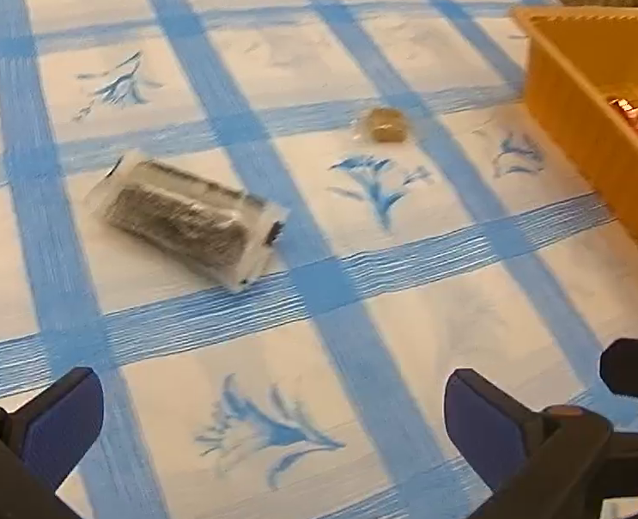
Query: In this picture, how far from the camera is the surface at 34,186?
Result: roughly 12.0 inches
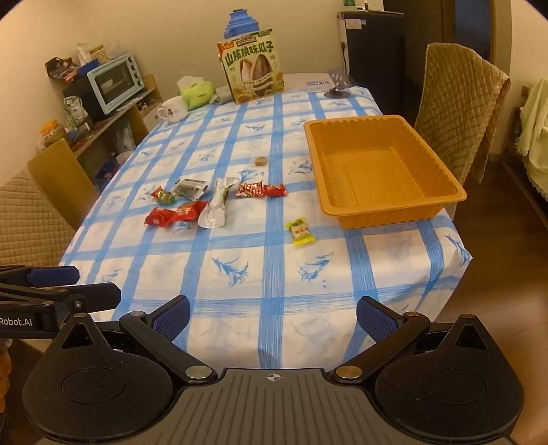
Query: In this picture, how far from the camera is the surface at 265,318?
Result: roughly 12.0 inches
